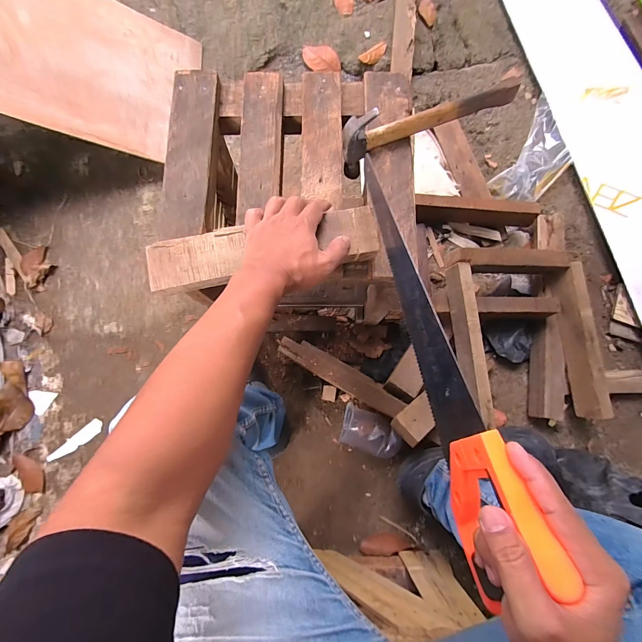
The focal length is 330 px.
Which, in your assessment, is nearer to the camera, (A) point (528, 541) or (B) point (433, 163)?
(A) point (528, 541)

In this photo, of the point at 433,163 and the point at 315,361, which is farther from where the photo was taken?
the point at 433,163

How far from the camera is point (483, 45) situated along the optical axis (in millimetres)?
941

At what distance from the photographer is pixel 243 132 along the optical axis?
18.29 inches

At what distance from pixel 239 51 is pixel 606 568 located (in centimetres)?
127.7

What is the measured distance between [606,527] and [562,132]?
35.32 inches

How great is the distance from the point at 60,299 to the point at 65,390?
0.742 ft

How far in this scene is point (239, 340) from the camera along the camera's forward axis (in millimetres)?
273

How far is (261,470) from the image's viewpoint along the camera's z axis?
1.175 ft

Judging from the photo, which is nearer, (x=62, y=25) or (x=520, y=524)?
(x=520, y=524)

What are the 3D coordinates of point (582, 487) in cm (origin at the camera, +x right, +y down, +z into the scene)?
(46.6, 29.6, 58.6)

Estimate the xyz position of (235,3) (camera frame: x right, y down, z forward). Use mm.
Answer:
(-257, -956, 993)

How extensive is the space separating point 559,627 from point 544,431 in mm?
690

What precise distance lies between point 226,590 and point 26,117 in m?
0.954

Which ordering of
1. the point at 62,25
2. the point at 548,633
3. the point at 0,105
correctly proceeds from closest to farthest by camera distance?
the point at 548,633, the point at 0,105, the point at 62,25

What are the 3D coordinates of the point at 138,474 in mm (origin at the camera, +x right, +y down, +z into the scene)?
(-106, 89, 191)

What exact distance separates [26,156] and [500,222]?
126.9cm

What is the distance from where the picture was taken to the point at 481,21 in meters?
0.954

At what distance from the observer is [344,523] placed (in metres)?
0.729

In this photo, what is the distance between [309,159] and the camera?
45.3cm

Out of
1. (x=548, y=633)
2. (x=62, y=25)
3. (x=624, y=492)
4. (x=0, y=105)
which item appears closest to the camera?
(x=548, y=633)

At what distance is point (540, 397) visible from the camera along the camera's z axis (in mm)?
719

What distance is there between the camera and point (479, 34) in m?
0.950
